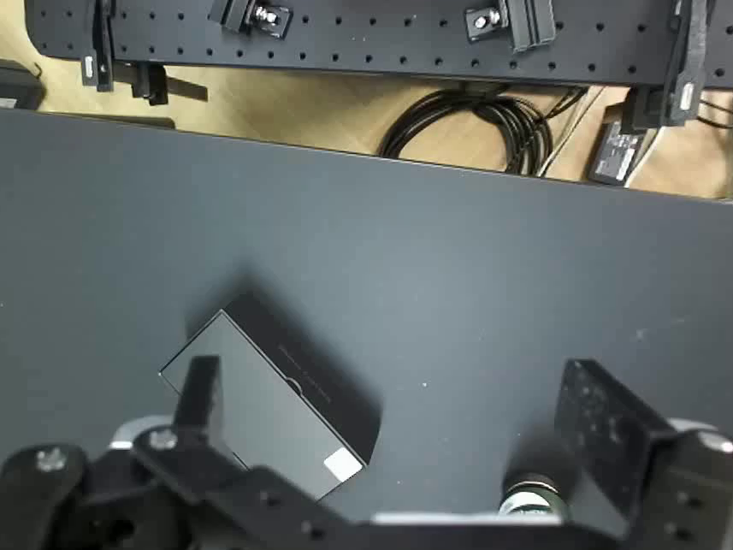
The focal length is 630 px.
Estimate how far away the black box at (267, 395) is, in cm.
59.7
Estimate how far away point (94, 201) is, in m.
0.683
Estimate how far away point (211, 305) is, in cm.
67.3
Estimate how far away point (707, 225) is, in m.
0.518
